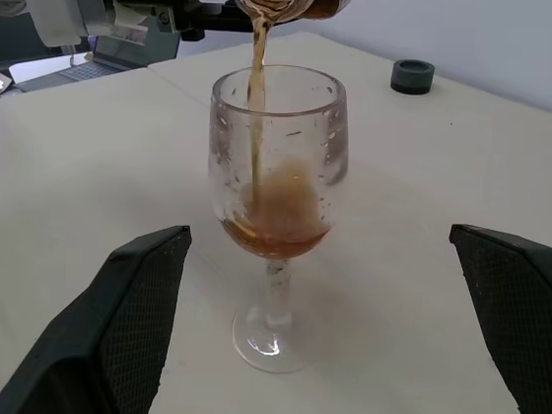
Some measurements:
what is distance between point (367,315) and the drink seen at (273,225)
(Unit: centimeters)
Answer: 15.1 cm
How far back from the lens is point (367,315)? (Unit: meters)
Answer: 0.299 m
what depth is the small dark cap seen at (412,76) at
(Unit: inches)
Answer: 23.9 in
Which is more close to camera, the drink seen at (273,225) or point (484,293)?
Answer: point (484,293)
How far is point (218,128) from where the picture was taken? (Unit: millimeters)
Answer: 174 mm
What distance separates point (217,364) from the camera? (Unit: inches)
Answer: 10.4 in
